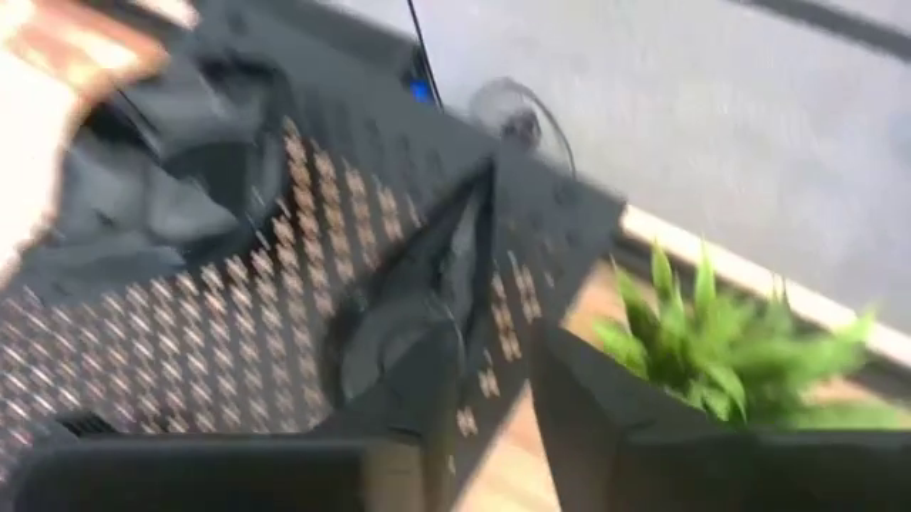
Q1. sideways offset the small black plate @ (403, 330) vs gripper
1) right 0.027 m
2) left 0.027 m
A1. 2

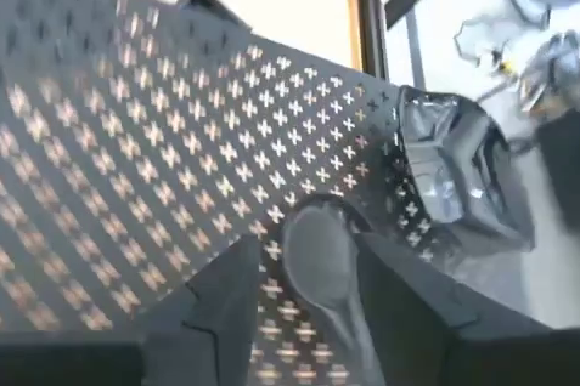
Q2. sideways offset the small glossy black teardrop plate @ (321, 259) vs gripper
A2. Right 0.010 m

